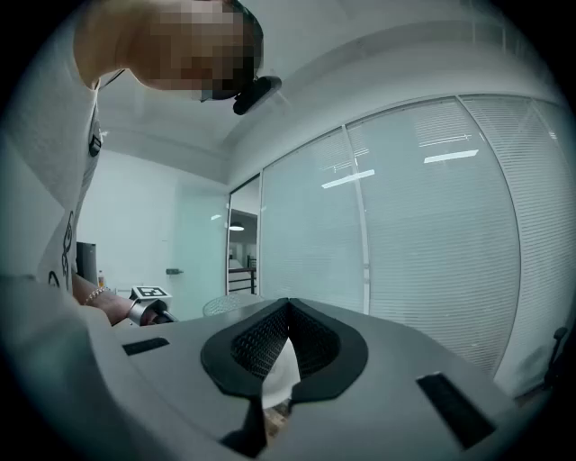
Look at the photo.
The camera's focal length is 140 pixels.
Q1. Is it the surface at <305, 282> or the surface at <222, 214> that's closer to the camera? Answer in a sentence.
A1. Out of the surface at <305, 282> and the surface at <222, 214>, closest to the camera is the surface at <305, 282>.

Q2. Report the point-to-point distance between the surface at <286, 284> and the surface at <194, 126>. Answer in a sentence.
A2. The vector from the surface at <286, 284> to the surface at <194, 126> has a length of 3.03m.

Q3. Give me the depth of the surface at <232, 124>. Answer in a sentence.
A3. The z-distance from the camera to the surface at <232, 124> is 1.89m.

